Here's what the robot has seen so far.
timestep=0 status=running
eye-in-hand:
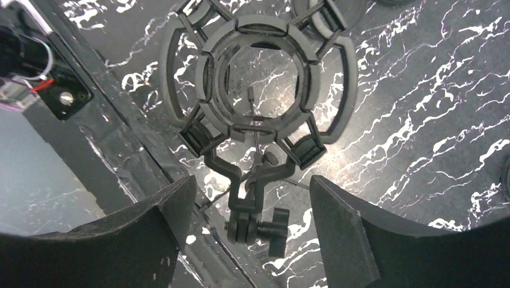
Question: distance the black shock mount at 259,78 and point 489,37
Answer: Roughly 358 mm.

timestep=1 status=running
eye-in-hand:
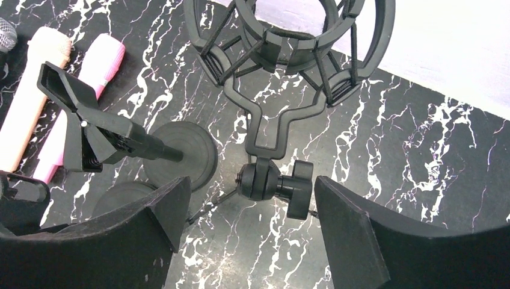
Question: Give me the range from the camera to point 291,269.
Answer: Roughly 377 mm.

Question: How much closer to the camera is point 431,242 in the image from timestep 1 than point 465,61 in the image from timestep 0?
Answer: 346 mm.

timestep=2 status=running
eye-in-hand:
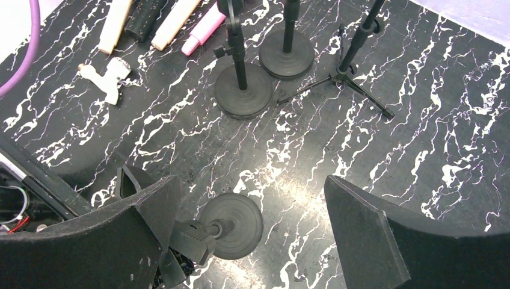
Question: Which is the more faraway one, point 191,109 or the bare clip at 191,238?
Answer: Point 191,109.

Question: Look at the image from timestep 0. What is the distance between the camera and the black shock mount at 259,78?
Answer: Roughly 409 mm.

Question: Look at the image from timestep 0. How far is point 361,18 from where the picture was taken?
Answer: Roughly 392 mm.

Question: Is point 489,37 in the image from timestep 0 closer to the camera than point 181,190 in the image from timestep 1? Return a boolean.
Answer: False

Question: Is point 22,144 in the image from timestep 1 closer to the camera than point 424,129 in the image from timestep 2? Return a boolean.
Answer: True

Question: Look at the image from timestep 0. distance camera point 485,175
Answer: Roughly 403 mm.

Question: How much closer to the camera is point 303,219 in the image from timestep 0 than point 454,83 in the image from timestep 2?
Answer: 77 mm.

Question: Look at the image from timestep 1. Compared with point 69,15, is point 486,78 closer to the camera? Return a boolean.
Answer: True

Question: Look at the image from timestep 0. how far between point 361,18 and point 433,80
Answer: Roughly 148 mm.

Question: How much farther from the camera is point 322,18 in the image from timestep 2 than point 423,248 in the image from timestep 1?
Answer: 488 mm.

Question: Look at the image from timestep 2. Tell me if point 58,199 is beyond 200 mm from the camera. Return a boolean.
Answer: True

